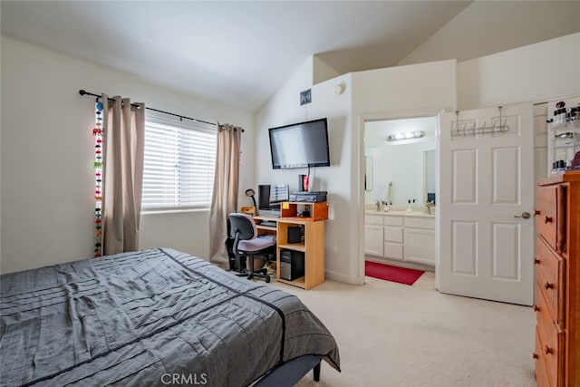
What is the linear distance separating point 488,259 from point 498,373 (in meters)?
1.39

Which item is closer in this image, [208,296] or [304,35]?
[208,296]

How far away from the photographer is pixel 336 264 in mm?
3232

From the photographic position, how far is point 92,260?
2070 mm

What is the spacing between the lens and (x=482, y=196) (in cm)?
262

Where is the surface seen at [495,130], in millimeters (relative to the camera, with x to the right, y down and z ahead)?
(2176, -673, 2570)

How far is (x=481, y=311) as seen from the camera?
237 centimetres

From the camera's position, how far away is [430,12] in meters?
3.07

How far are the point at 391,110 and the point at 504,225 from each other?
1.73m

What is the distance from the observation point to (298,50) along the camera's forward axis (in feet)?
10.4

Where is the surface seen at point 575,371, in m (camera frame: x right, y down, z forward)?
(1.11, 0.69, 0.94)

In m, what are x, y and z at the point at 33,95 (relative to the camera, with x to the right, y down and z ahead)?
(-2.40, -0.92, 2.28)

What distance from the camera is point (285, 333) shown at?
118 centimetres

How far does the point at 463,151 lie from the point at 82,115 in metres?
4.13

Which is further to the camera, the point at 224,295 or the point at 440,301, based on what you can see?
the point at 440,301

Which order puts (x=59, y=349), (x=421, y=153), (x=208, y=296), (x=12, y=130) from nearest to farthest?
1. (x=59, y=349)
2. (x=208, y=296)
3. (x=12, y=130)
4. (x=421, y=153)

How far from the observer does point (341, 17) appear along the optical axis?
9.09ft

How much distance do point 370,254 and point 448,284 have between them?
1467mm

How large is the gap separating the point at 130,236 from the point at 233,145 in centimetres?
186

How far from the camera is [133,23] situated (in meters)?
2.31

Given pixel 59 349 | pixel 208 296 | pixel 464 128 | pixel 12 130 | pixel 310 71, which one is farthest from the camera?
pixel 310 71

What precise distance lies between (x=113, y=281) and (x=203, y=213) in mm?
1984

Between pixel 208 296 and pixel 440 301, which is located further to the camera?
pixel 440 301
